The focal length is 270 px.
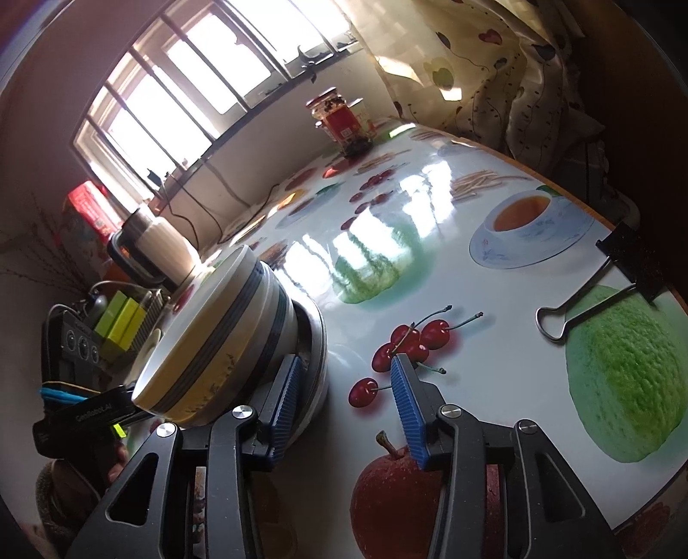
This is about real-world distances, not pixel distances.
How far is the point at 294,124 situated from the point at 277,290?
651 mm

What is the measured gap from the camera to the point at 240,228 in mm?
592

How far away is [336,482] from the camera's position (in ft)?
0.365

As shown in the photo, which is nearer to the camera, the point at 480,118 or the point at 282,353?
the point at 282,353

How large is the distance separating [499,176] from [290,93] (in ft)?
1.995

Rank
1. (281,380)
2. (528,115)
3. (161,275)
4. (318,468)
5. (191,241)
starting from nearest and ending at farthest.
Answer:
(281,380) → (318,468) → (528,115) → (161,275) → (191,241)

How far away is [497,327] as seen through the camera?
117 mm

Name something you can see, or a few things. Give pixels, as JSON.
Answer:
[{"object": "barred window", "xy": [194, 86]}]

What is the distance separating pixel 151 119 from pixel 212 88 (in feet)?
0.713

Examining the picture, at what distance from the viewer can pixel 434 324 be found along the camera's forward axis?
0.143 meters

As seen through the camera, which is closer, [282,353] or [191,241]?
[282,353]

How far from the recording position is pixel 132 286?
633 millimetres

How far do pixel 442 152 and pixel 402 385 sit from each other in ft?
0.900

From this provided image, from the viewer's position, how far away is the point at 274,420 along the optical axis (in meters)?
0.073

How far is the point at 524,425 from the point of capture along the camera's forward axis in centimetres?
6.2

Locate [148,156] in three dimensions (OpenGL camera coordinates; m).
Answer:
(-0.642, 0.446, -0.602)

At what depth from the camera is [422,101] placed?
436 mm

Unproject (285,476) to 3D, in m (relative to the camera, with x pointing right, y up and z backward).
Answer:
(-0.035, -0.110, -0.128)
